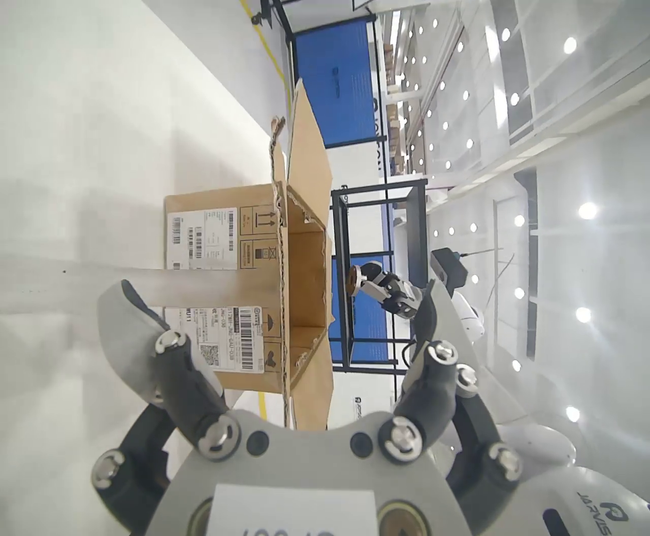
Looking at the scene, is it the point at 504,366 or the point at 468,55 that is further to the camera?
the point at 504,366

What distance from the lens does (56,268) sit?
0.180m

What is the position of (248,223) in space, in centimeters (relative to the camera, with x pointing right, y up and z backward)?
(-7.0, 5.4, -27.0)

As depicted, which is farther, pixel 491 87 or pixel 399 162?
pixel 399 162

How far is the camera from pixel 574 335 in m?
3.564

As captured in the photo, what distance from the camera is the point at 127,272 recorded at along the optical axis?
0.792ft

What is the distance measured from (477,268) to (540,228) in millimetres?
1680

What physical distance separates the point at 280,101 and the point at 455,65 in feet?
13.338

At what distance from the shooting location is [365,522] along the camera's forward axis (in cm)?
4.6

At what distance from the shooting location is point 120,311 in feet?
0.280

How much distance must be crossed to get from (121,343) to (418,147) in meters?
6.432

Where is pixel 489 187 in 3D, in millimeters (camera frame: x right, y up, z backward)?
(3772, 1792, -4968)

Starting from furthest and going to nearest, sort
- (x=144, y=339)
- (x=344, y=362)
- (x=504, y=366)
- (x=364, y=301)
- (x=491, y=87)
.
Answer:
(x=504, y=366) > (x=491, y=87) > (x=364, y=301) > (x=344, y=362) > (x=144, y=339)

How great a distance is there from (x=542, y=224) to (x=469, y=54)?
10.678ft

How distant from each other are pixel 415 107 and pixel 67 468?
6.416 meters

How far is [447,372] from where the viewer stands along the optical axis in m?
0.075

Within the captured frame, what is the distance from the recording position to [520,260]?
4.510 m

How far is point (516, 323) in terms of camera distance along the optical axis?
470.3 cm

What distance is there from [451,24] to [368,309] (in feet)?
15.895

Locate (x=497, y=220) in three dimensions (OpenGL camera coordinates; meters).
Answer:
(3.918, 1.097, -4.931)

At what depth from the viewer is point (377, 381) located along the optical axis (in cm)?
328.2

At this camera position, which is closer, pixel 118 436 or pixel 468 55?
pixel 118 436

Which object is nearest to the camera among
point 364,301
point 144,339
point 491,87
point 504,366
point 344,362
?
point 144,339
